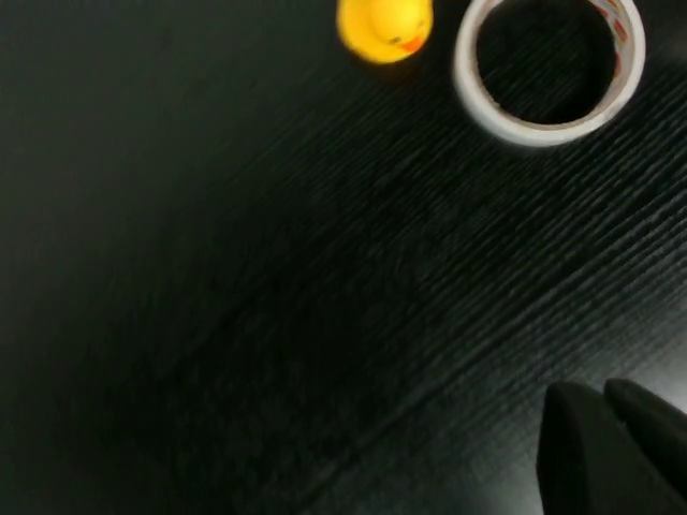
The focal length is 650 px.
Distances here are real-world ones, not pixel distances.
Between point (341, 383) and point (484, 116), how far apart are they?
157 millimetres

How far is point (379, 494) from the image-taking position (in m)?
0.343

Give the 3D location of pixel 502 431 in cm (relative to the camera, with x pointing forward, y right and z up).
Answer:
(34.0, 8.1, -8.7)

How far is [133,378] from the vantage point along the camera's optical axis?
1.159ft

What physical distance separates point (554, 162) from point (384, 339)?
12.8cm

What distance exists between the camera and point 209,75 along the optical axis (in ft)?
1.156

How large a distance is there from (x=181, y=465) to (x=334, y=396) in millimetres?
90

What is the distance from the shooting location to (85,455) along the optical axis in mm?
355

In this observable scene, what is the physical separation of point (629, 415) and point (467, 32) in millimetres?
273

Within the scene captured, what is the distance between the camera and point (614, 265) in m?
0.338

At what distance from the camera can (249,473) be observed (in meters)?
0.349

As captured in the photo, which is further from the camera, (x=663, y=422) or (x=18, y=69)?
(x=18, y=69)

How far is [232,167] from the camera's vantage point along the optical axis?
0.351 meters

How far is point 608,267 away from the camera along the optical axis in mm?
338

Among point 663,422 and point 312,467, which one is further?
point 312,467

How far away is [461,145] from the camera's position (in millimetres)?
344

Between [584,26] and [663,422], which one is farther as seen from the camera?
[584,26]

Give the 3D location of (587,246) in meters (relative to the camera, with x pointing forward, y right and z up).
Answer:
(0.339, 0.125, 0.009)

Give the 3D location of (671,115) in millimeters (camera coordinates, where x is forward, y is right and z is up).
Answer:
(339, 167, 77)

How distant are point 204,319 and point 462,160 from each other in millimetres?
161

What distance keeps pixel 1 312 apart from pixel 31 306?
0.68 inches
